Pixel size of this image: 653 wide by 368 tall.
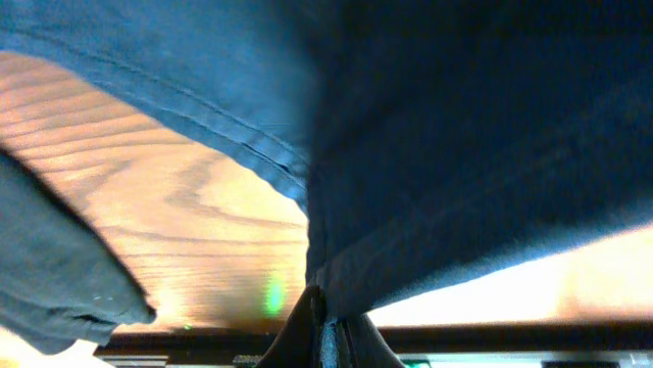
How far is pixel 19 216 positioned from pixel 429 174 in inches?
9.46

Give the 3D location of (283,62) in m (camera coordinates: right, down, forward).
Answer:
(-0.018, -0.048, 0.132)

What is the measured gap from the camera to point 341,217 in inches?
6.40

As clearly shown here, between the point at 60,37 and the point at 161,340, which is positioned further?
the point at 161,340

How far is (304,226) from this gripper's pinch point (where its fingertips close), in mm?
98

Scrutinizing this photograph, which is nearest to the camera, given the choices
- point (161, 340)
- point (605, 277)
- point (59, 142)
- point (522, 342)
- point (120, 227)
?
point (59, 142)

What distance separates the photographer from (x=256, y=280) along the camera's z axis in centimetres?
24.1

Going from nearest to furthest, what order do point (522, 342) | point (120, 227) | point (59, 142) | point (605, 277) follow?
point (59, 142) < point (605, 277) < point (120, 227) < point (522, 342)

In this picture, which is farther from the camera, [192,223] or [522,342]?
[522,342]

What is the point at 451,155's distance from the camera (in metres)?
0.14

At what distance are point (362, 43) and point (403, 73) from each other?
0.02 meters

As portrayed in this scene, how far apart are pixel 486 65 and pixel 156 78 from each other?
0.13 m

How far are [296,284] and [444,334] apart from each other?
0.12 metres

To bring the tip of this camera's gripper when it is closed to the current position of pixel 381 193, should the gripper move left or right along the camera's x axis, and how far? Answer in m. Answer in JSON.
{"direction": "right", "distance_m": 0.025}

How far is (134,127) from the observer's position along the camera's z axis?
157 millimetres

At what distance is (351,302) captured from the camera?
80mm

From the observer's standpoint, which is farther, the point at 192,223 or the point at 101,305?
the point at 101,305

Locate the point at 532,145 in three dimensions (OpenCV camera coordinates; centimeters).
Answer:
(8.0, -1.5, 13.0)

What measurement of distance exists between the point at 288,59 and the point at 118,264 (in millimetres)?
207

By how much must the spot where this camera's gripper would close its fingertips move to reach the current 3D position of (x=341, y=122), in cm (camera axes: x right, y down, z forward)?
(0.6, -6.1, 5.1)

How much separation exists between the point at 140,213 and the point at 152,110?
81mm

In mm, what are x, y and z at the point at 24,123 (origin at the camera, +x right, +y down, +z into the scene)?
(-151, -31, 163)

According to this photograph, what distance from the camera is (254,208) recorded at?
0.19 metres

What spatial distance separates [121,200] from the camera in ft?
0.64

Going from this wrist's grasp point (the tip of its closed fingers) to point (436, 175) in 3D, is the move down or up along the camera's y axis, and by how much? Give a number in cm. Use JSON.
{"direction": "up", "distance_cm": 3.8}

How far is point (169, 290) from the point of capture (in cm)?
26.9

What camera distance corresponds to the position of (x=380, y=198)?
155 mm
